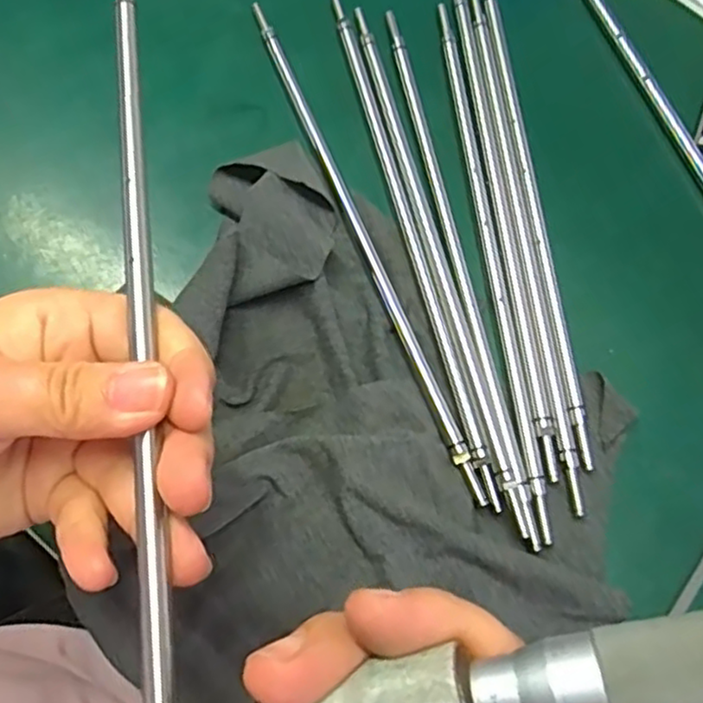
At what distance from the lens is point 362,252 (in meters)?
0.322

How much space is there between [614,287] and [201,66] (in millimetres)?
236

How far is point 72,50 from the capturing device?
0.357 m

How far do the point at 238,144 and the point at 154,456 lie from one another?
0.209 m

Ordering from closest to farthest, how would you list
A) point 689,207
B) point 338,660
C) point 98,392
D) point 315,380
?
point 338,660 → point 98,392 → point 315,380 → point 689,207

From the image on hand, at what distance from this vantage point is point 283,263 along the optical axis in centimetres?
30.3

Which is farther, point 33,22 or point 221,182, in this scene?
point 33,22

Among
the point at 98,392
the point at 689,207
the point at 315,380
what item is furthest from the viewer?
the point at 689,207

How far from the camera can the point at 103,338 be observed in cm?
19.9

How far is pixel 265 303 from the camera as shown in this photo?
0.314 meters

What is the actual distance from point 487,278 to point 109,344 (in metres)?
0.183

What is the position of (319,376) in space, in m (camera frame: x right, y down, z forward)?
(-0.014, 0.011, 0.306)

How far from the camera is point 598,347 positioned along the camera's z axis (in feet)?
1.026

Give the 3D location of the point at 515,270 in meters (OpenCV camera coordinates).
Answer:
(0.077, -0.038, 0.319)

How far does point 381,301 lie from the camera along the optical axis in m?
0.315

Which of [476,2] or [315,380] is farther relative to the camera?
[476,2]

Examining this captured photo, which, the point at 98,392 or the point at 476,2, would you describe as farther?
the point at 476,2

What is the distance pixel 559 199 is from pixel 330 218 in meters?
0.114

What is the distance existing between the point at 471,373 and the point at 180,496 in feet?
0.545

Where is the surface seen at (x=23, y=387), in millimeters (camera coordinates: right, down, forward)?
(-83, 9, 174)

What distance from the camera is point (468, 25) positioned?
36.4cm

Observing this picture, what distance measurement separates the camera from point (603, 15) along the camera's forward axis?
1.194ft

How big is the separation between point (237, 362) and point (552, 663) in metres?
0.199
